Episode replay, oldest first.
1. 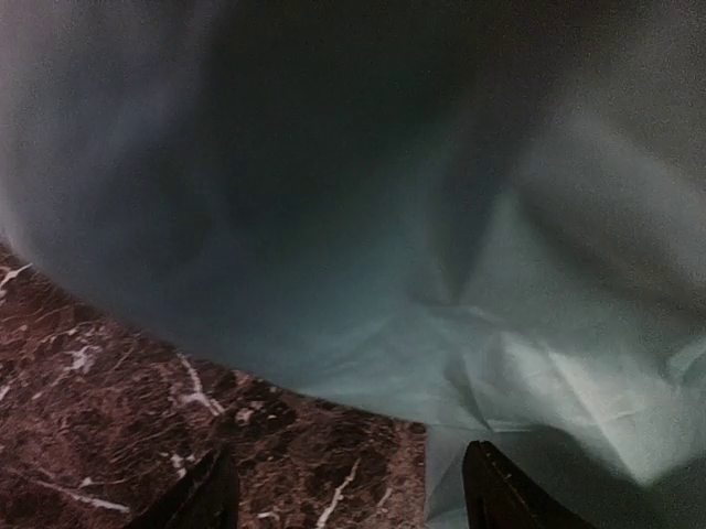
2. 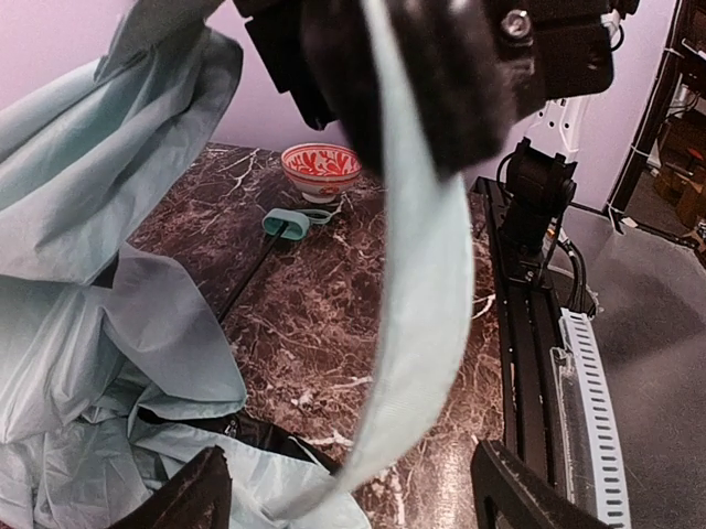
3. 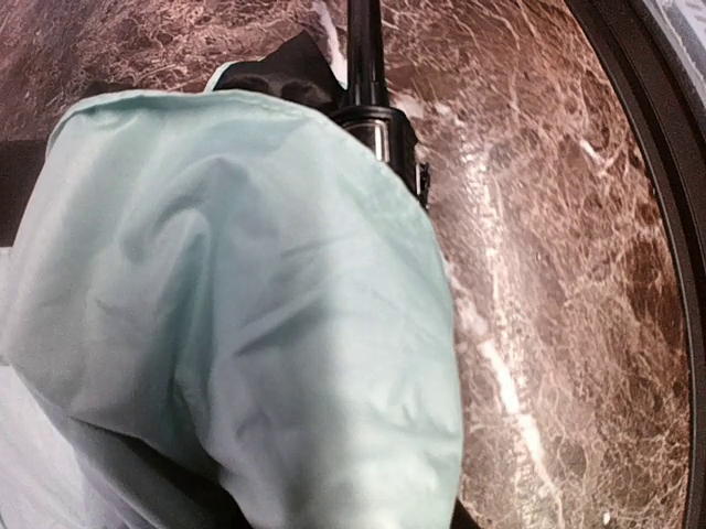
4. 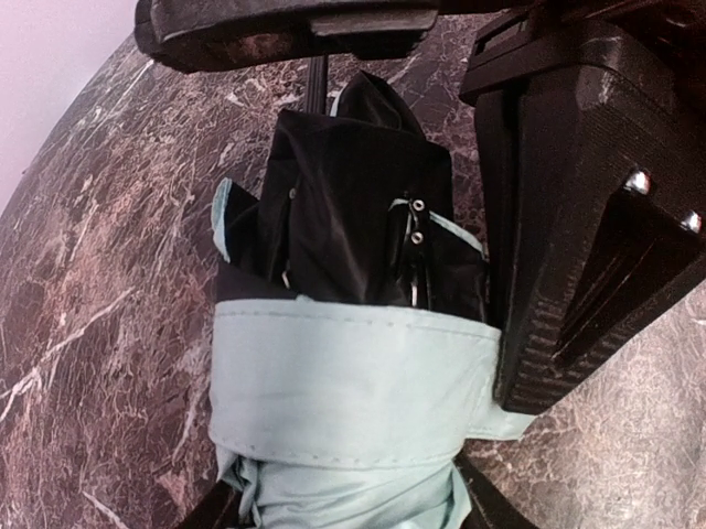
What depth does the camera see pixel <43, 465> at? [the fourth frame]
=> ~14.0 cm
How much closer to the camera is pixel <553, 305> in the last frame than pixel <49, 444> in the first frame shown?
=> 14.8 cm
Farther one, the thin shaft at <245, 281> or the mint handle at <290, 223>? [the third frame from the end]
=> the mint handle
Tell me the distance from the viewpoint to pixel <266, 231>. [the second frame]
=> ~45.7 cm
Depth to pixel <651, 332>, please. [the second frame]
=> ~38.2 cm
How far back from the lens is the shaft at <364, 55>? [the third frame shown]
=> ~7.6 cm
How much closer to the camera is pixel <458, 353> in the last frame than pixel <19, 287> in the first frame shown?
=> 23.6 cm
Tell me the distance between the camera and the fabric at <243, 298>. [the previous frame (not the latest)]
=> ~4.9 cm
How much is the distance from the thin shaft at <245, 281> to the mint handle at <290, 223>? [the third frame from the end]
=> ~10.0 cm
